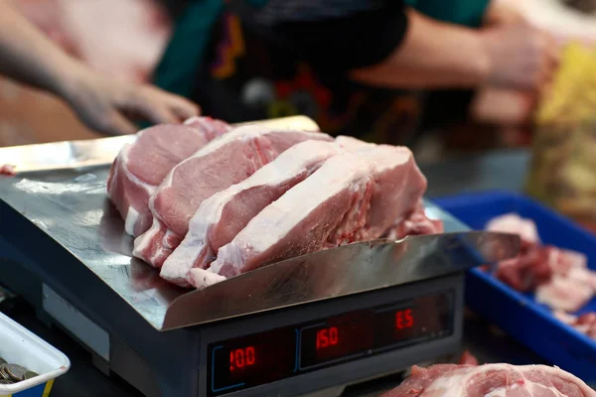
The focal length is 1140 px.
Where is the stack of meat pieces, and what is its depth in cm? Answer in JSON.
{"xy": [259, 198], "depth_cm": 89.6}
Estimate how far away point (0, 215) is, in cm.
96.1
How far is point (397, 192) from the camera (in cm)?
95.8
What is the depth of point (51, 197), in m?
0.965
